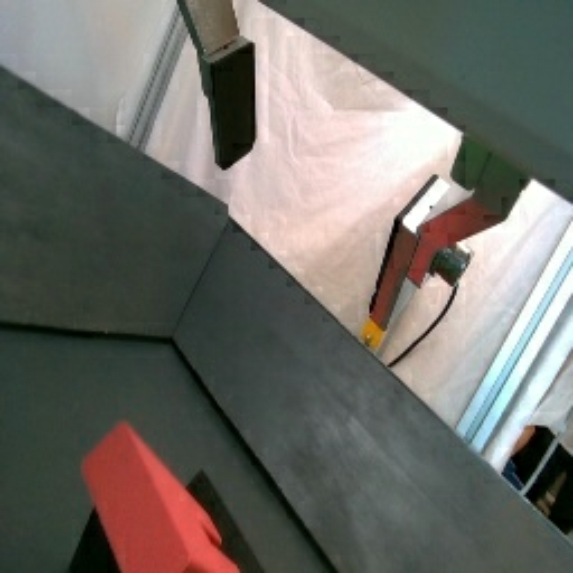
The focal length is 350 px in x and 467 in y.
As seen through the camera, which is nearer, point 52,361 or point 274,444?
point 52,361

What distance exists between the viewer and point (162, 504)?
0.501ft

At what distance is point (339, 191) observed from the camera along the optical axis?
0.66 meters

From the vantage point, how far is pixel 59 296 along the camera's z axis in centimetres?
39.0

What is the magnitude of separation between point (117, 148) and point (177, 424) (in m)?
0.29

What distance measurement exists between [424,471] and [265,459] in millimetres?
192

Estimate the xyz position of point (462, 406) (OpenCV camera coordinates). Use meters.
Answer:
(0.277, 0.134, 0.529)

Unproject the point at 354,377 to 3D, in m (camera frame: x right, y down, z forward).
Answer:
(0.104, 0.092, 0.488)

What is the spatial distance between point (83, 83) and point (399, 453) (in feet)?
3.11

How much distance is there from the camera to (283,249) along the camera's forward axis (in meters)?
0.69

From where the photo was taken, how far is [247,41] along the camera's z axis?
0.14 metres

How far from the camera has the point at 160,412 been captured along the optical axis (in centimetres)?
39.9

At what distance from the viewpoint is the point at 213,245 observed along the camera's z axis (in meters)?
0.62

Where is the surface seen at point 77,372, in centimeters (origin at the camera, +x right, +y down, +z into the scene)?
(-21.3, 6.6, 36.6)

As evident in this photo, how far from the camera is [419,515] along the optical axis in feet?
1.28

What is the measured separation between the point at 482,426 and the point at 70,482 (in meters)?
0.49

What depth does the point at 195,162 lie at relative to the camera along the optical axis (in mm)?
910

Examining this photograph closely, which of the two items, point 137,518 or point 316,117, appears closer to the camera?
point 137,518

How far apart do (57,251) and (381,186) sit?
493 mm

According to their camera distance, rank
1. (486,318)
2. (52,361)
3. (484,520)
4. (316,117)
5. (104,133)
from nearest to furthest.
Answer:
(52,361), (484,520), (104,133), (486,318), (316,117)

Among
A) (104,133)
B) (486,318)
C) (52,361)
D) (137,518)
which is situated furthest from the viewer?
(486,318)

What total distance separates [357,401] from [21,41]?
89.2 cm

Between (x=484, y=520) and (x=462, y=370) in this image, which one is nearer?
(x=484, y=520)
